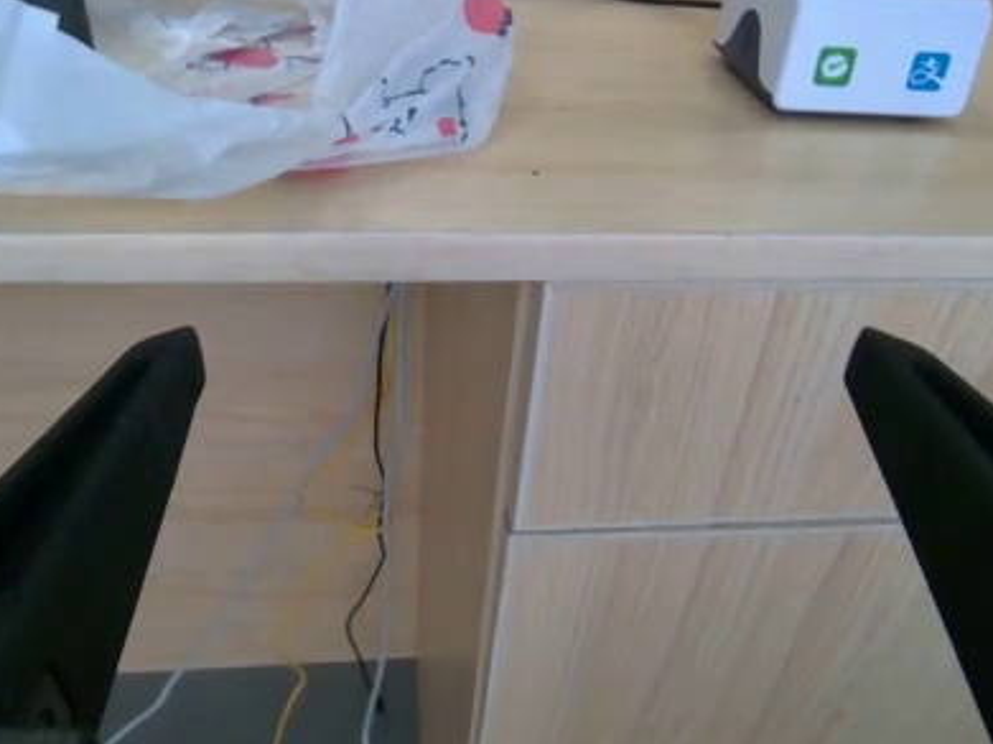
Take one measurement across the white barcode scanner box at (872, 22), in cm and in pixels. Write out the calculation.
Physical span ≈ 12.4 cm
Edges: (722, 16), (989, 28)
Span in the image = √((989 - 722)² + (28 - 16)²) = 267 px
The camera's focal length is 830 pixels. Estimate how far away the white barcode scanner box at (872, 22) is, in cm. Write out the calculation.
Depth = focal length × physical span / span in the image = 830 × 12.4 / 267 = 38.5 cm
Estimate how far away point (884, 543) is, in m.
0.419
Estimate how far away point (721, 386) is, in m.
0.340
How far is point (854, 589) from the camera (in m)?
0.441
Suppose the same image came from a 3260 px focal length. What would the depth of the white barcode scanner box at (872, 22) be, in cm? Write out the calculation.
Depth = focal length × physical span / span in the image = 3260 × 12.4 / 267 = 151.4 cm
